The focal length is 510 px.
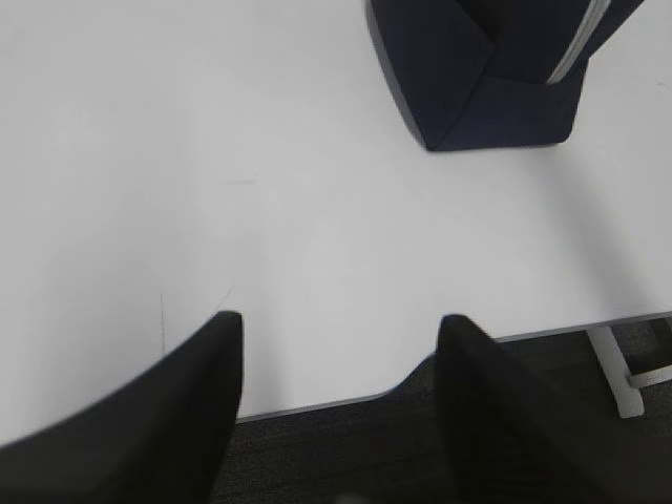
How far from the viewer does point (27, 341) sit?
0.334 metres

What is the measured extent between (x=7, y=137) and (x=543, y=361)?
1.121m

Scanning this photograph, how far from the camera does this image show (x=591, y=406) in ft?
3.728

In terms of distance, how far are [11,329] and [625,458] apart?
14.48 inches

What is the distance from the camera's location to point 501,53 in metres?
0.362

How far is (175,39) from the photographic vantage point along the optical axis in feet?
1.606

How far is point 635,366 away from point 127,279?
1214mm

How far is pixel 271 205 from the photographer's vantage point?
40.8 centimetres

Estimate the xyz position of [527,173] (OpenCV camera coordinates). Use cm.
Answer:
(16.7, -5.3, 45.1)

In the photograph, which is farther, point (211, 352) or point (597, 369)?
point (597, 369)

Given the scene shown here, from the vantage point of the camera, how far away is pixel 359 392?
34.1 centimetres

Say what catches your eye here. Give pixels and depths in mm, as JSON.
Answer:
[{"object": "lunch bag", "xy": [473, 74], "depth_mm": 384}, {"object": "white table leg", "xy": [620, 368], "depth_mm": 1139}]

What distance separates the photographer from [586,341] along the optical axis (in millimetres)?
1214

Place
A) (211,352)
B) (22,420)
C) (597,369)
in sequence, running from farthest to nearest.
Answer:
(597,369)
(22,420)
(211,352)

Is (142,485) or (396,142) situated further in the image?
(396,142)

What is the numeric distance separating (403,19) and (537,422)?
0.457 metres

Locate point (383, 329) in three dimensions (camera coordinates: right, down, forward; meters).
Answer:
(0.034, 0.067, 0.365)

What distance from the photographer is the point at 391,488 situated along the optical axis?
1.029 metres
